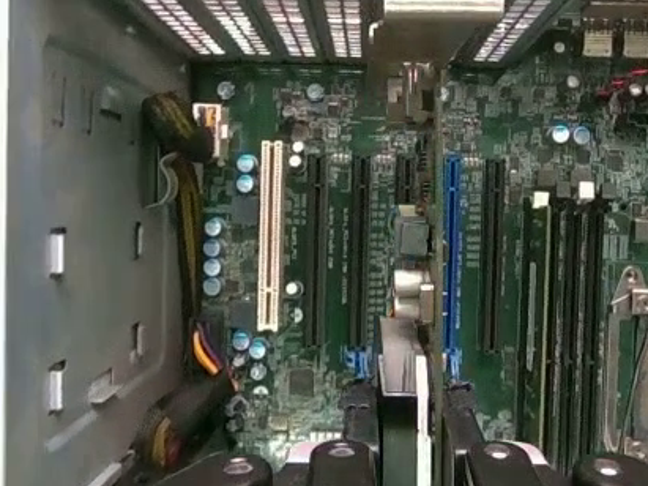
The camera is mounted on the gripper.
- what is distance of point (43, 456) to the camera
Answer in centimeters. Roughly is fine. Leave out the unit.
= 18
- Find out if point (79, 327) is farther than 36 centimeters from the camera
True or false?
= False
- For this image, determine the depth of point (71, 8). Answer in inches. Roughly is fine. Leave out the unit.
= 7
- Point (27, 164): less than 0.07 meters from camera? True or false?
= False
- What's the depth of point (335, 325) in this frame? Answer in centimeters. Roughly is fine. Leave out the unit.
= 29
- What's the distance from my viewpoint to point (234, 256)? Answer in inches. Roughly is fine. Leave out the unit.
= 12
